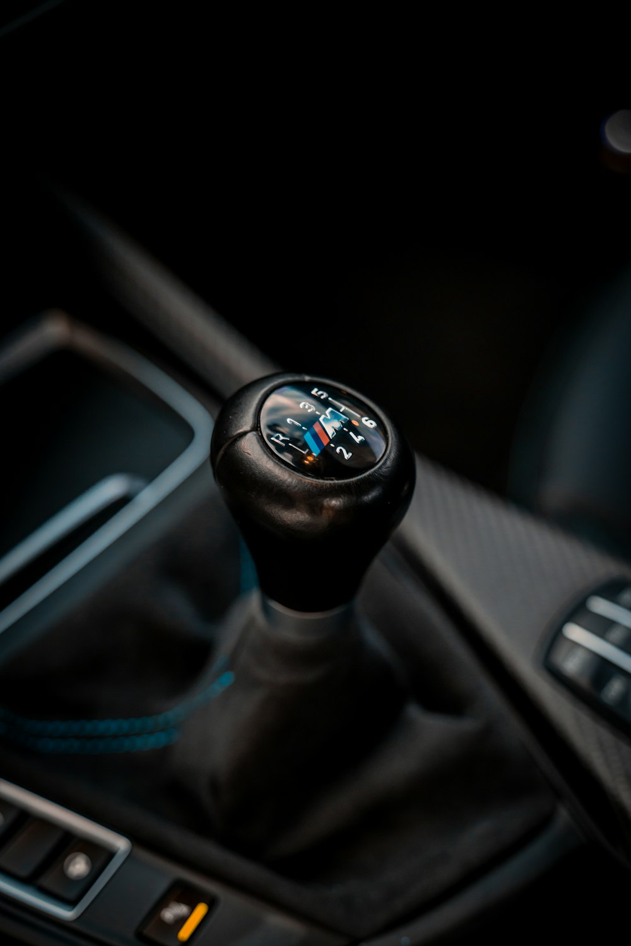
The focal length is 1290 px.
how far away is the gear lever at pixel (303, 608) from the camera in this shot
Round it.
13 inches

